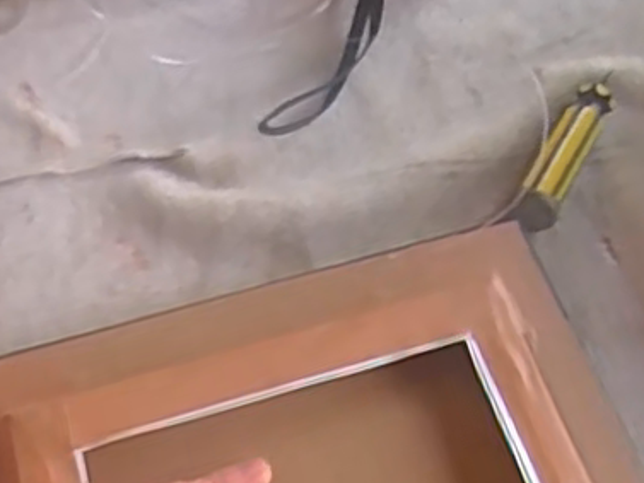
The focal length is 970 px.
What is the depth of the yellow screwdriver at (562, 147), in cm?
43.7
